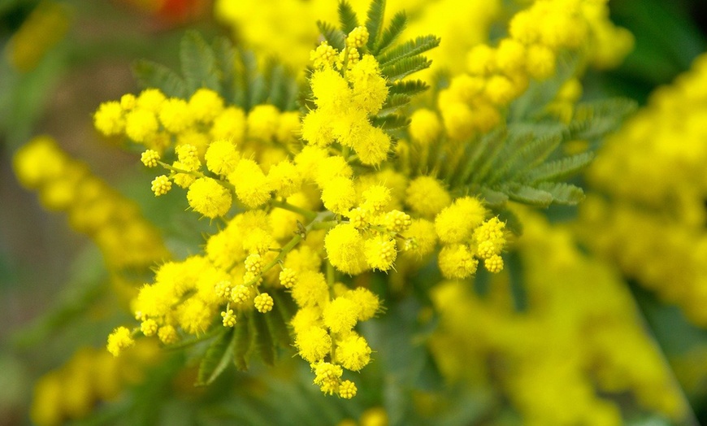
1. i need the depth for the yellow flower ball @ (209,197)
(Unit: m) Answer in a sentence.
The yellow flower ball @ (209,197) has a depth from the camera of 0.187m.
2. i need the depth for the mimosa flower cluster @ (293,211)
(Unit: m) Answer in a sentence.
The mimosa flower cluster @ (293,211) has a depth from the camera of 0.197m.
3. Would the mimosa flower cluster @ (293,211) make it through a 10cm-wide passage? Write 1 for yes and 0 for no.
1
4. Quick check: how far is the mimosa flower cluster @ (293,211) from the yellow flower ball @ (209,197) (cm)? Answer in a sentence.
The distance separating the mimosa flower cluster @ (293,211) and the yellow flower ball @ (209,197) is roughly 1.7cm.
